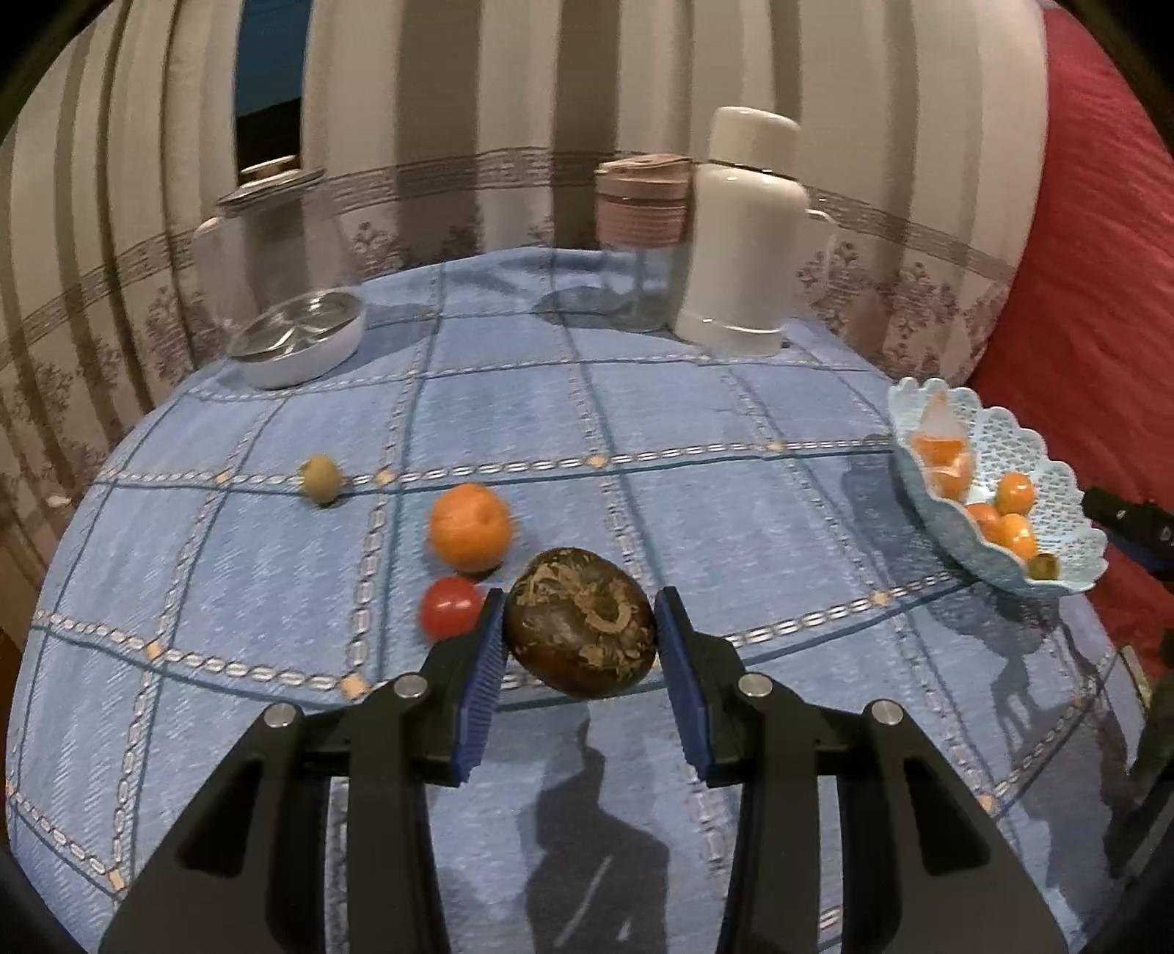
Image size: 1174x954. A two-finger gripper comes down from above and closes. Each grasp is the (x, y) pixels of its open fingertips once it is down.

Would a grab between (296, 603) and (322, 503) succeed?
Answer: No

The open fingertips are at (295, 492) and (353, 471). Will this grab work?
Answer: Yes

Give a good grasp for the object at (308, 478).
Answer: [[290, 503], [359, 470]]

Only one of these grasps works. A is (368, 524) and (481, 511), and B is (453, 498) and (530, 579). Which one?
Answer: B

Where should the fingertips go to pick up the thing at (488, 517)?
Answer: [[412, 553], [535, 530]]

